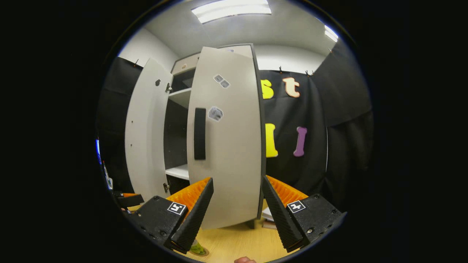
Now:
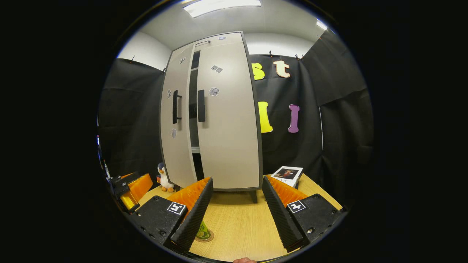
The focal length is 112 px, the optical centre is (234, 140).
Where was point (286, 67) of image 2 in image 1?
[296, 85]
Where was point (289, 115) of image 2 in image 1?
[296, 139]
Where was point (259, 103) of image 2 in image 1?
[266, 125]
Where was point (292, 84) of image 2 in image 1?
[301, 104]
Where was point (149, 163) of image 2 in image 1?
hidden
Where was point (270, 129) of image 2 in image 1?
[275, 153]
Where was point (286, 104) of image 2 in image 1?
[294, 126]
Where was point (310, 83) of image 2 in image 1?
[320, 102]
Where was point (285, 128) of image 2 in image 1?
[290, 151]
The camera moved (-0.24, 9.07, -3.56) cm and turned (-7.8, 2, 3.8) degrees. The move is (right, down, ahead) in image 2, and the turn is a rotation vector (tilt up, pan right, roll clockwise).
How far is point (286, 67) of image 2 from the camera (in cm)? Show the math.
Match in image 1: (296, 85)
Lens distortion: too large to triangulate
Estimated depth: about 79.3 cm
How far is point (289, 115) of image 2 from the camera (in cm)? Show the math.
Match in image 1: (296, 139)
Lens distortion: too large to triangulate
Estimated depth: about 88.5 cm
